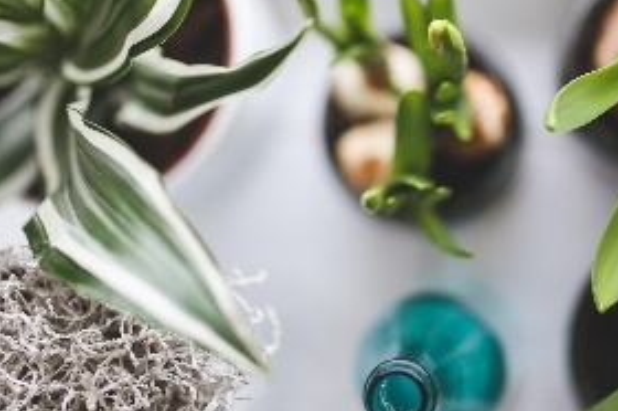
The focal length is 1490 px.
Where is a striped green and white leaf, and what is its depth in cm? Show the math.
Pixel: (135, 246)
Edge pixels: (40, 113), (254, 370)
Size in pixels = √((254 − 40)² + (370 − 113)²) = 334 px
Real size ≈ 12.7 cm
Distance = focal length × real size / size in pixels = 1490 × 12.7 / 334 = 56.7 cm
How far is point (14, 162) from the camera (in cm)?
65.9
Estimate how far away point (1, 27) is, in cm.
60.8
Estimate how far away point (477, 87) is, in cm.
71.2
